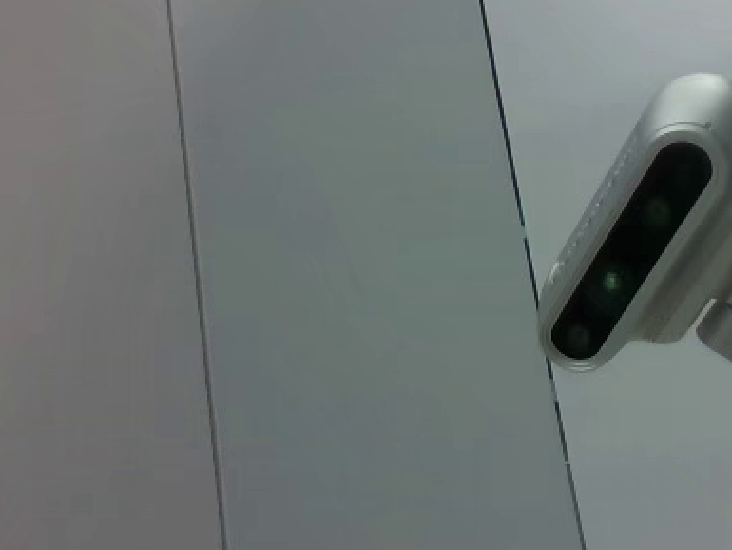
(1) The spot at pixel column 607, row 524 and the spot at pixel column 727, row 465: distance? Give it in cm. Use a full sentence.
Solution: The 3D distance between the spot at pixel column 607, row 524 and the spot at pixel column 727, row 465 comes to 10.0 centimetres.
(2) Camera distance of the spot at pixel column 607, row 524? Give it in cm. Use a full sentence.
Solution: From the lens, the spot at pixel column 607, row 524 is about 83.8 centimetres away.
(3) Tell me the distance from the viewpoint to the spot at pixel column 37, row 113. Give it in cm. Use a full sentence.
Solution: The estimated depth of the spot at pixel column 37, row 113 from the camera is 54.2 centimetres.
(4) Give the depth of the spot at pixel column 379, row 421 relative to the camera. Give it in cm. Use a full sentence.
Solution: The picture puts the spot at pixel column 379, row 421 at a depth of 71.3 centimetres.
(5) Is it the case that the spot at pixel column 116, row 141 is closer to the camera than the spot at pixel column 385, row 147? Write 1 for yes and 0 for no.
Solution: 1
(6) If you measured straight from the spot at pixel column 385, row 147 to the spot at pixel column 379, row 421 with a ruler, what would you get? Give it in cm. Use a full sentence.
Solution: Taking depth into account, the spot at pixel column 385, row 147 and the spot at pixel column 379, row 421 are 19.5 centimetres apart.
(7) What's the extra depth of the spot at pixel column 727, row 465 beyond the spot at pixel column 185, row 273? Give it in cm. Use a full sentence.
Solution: How much farther the spot at pixel column 727, row 465 is than the spot at pixel column 185, row 273 from the camera: 18.9 centimetres.
